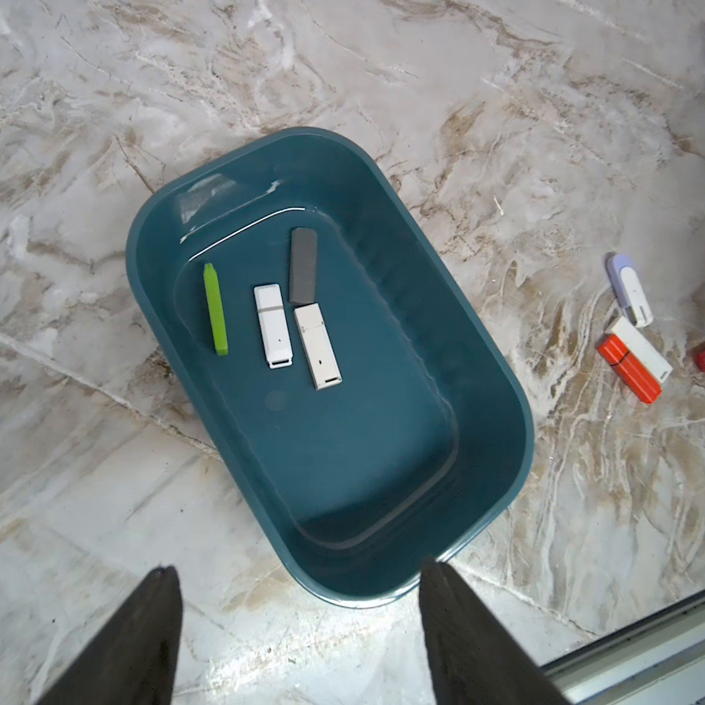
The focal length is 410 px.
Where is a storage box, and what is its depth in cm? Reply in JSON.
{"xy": [473, 361], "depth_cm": 26.2}
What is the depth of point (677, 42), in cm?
42.1
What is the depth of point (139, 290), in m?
0.219
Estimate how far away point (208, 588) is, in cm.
25.1
